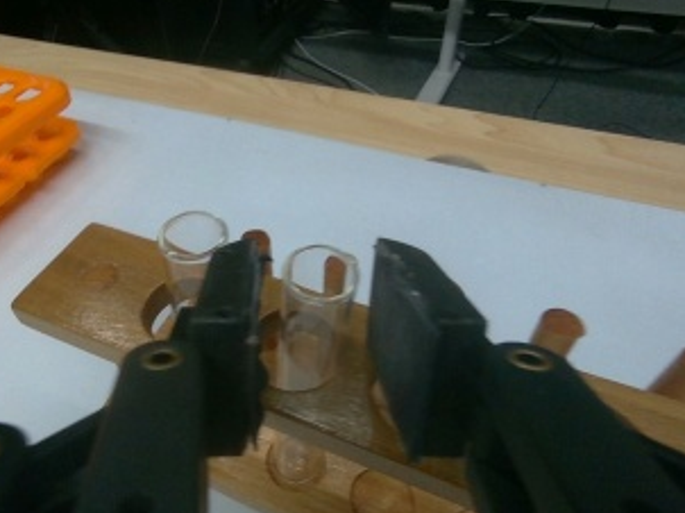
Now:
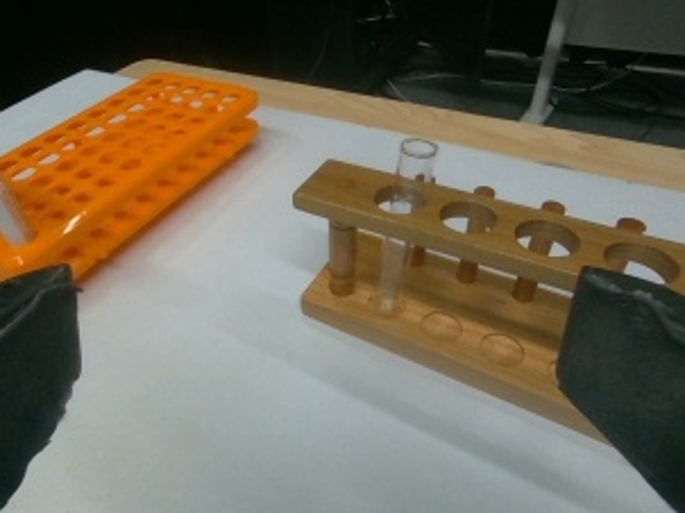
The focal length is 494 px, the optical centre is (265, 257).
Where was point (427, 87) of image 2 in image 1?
[336, 45]
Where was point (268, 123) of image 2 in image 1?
[104, 120]
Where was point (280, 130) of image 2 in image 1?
[117, 129]
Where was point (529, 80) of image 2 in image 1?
[437, 35]
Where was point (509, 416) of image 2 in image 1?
out of view
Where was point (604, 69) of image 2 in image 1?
[507, 21]
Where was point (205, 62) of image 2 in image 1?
[89, 26]
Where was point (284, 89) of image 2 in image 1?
[137, 68]
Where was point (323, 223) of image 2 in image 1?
hidden
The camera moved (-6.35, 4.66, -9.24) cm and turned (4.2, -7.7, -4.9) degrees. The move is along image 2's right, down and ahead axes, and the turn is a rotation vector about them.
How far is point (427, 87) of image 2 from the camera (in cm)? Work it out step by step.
Same point in image 1: (336, 45)
Lens distortion: small
Corrected for the turn = (336, 45) rotated by (-4.2, 7.7, 4.9) degrees = (419, 90)
Parallax in x = 419 − 427 = -8 px, too small to triangulate
Depth ≈ 188.4 cm
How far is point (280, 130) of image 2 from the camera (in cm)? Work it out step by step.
Same point in image 1: (117, 129)
Lens distortion: small
Corrected for the turn = (117, 129) rotated by (-4.2, 7.7, 4.9) degrees = (198, 161)
Parallax in x = 198 − 280 = -82 px
Pixels from centre = 198 − 265 = -67 px
Depth = (focal length × move right − pixels from centre × move ahead) ÷ parallax = (494 × (-6.35) − (-67) × (-9.24)) ÷ (-82) = (-3136.9 − 619.08) ÷ (-82) = -3755.98 ÷ (-82) = 45.8 cm
